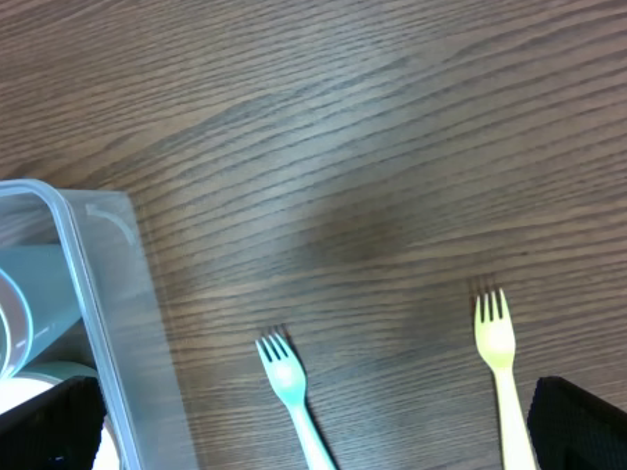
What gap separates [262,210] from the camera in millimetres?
304

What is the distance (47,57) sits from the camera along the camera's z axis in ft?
0.978

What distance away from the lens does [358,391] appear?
32.0cm

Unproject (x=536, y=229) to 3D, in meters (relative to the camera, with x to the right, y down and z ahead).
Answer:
(0.146, -0.004, 0.294)

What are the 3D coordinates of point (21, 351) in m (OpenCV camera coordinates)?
(-0.151, 0.060, 0.229)

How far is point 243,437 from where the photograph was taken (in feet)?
1.086

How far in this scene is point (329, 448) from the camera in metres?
0.328

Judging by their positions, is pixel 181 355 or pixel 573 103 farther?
pixel 181 355

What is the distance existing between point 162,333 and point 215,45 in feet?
0.660

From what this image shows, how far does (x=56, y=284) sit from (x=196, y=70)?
161 mm

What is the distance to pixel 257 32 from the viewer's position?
287mm

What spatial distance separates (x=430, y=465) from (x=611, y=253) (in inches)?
7.59

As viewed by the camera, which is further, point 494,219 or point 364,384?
point 364,384

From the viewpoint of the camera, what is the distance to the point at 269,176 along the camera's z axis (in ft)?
0.985

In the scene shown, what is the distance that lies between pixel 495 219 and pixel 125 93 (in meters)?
0.259

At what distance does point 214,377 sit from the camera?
0.325 m

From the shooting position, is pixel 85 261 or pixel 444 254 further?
pixel 444 254

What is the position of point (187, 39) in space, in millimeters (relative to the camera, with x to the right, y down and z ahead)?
(-81, -127, 290)

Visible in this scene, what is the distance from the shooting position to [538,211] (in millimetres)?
293

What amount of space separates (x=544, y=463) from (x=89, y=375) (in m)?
0.304

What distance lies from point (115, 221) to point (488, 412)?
0.951ft
